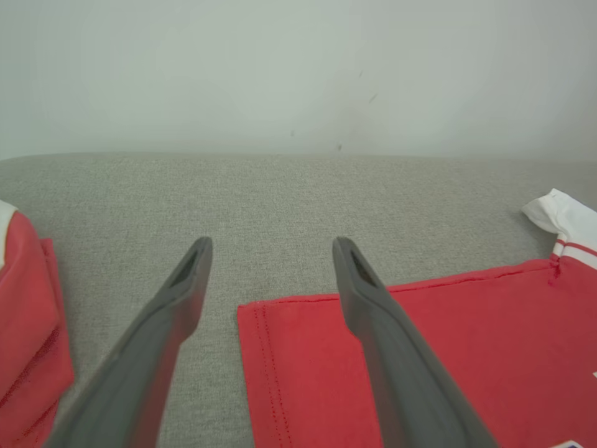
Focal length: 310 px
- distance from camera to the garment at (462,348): 19.5 cm.
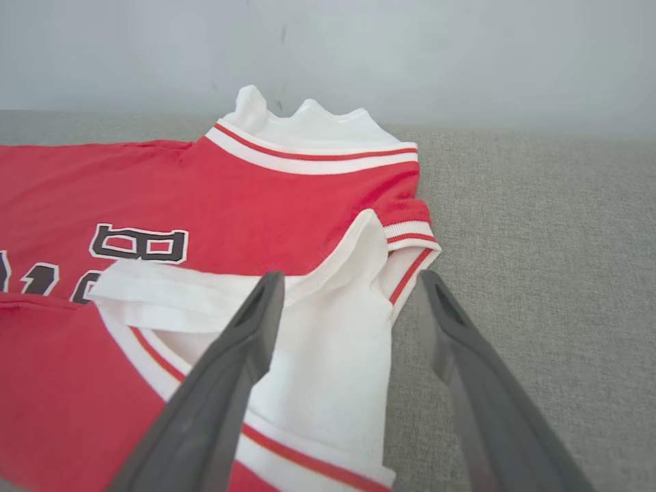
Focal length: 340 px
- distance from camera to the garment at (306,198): 20.7 cm.
